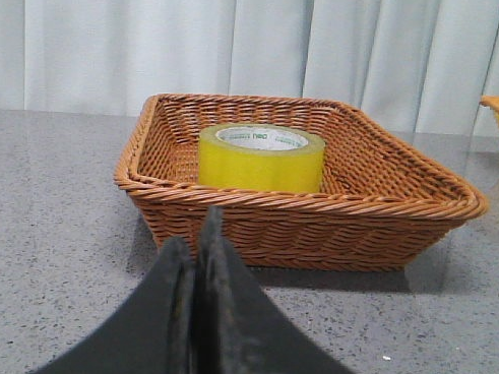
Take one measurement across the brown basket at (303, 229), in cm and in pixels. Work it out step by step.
Actual size: about 23.7 cm
Opposite edges: (115, 173), (479, 192)
Size in pixels = sqrt((479 - 115)^2 + (192 - 173)^2) = 364 px
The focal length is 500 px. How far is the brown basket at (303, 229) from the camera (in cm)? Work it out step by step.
Depth = focal length * actual size / size in pixels = 500 * 23.7 / 364 = 32.6 cm
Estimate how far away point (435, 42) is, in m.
0.775
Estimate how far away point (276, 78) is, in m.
0.776
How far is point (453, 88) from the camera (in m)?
0.787
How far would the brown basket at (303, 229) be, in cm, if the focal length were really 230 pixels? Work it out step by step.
Depth = focal length * actual size / size in pixels = 230 * 23.7 / 364 = 15.0 cm
